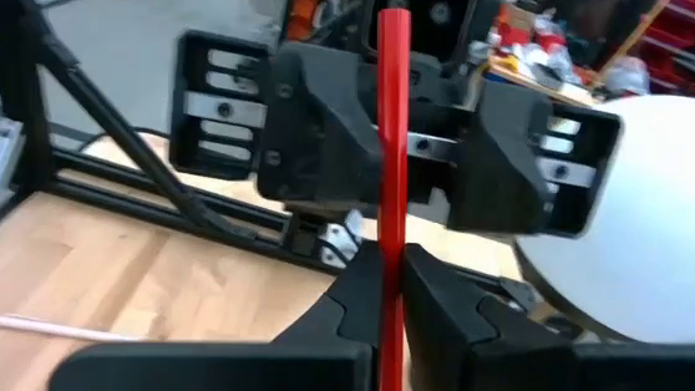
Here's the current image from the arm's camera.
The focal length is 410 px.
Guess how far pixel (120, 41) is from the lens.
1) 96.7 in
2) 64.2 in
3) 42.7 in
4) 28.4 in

1

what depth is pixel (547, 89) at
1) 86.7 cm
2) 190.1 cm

2

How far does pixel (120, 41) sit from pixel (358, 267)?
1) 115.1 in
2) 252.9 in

1

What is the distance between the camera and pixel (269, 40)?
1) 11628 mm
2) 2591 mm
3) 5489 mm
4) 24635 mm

2

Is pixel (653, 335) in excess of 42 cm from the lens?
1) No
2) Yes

1

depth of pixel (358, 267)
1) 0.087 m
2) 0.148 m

1

